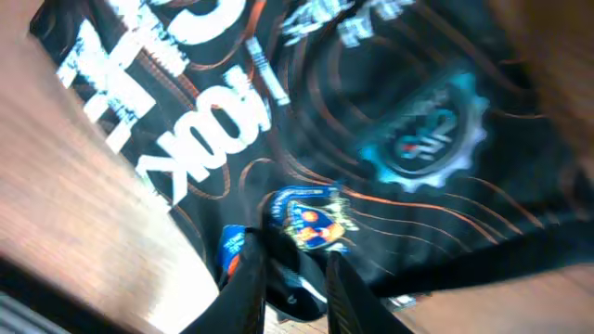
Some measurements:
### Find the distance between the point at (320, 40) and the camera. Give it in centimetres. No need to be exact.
14 cm

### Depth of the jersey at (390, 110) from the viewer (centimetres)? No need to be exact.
14 cm

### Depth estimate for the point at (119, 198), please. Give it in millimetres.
199 mm

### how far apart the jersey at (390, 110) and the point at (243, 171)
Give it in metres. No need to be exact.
0.08 m

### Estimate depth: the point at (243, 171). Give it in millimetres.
167 mm

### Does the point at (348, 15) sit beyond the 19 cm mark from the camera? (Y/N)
N

